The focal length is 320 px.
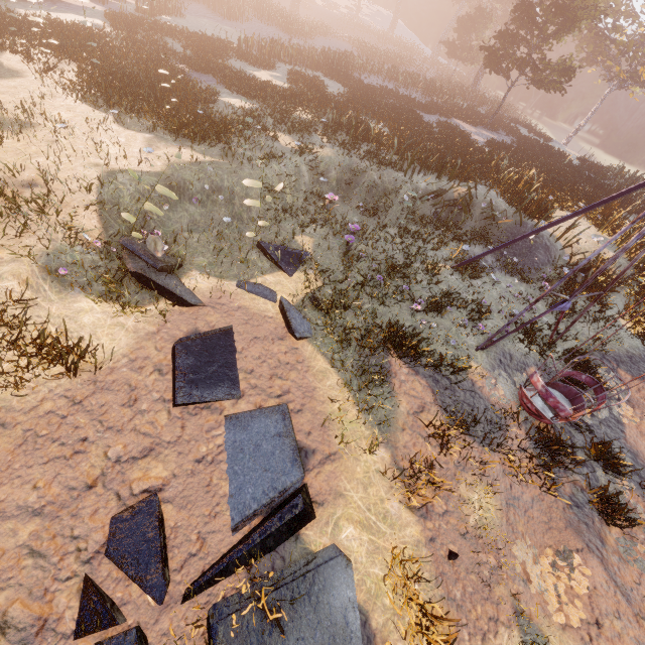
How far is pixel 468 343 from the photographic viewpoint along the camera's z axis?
8.52 metres

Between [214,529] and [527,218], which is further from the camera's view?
[527,218]

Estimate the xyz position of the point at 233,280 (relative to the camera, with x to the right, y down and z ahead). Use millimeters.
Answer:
(-2138, -1003, 7730)

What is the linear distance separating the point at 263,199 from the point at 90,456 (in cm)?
771

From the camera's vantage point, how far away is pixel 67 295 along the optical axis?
6.20 m

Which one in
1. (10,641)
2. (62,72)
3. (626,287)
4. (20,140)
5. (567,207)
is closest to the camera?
(10,641)

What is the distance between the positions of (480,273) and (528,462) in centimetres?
642

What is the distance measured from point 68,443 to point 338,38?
198 feet

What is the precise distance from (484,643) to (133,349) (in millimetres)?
6977

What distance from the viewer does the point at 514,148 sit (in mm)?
22078

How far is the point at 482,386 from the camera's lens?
24.9 feet

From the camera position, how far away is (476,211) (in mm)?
13609

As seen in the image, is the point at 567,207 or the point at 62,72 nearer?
the point at 62,72

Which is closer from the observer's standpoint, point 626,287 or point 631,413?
point 631,413

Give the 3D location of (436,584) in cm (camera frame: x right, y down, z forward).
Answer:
(165, 377, 464)

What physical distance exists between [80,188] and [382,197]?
9.43 m

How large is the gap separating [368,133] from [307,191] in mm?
5328

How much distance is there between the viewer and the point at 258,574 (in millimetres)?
4137

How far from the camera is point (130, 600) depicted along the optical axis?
12.1ft

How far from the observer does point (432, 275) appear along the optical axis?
1022 cm

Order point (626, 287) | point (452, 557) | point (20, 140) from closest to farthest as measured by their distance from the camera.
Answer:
point (452, 557), point (20, 140), point (626, 287)

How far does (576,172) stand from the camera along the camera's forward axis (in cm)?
2238

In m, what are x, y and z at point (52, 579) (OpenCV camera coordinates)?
(-3.01, 2.87, 3.60)
